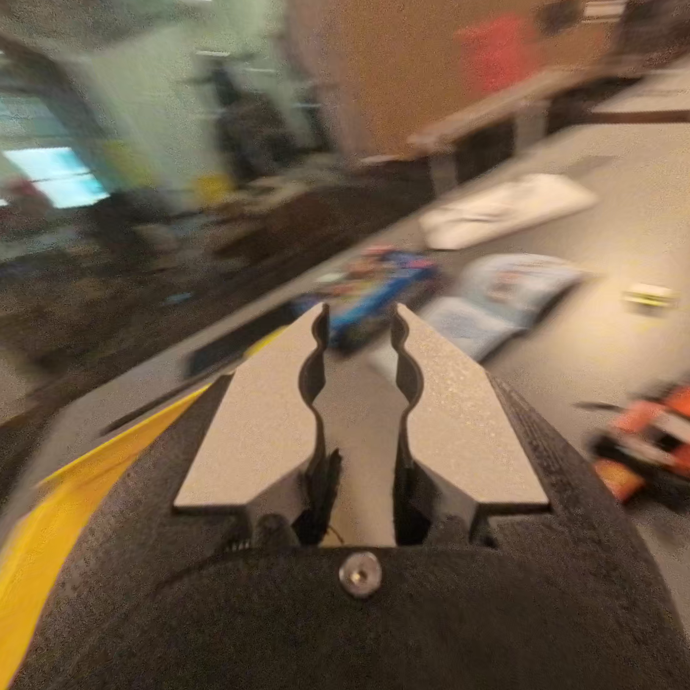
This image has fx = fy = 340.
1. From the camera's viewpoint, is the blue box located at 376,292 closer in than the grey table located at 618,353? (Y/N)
N
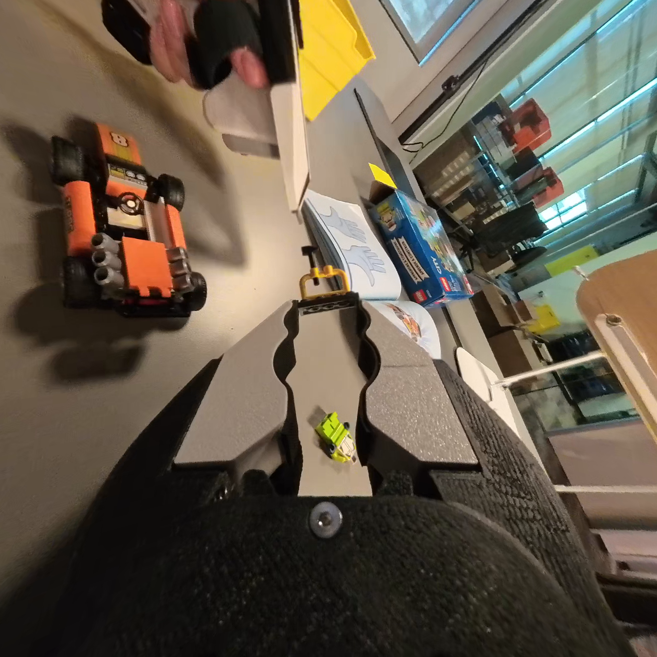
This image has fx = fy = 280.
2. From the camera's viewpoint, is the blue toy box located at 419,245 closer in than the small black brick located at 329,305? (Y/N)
N
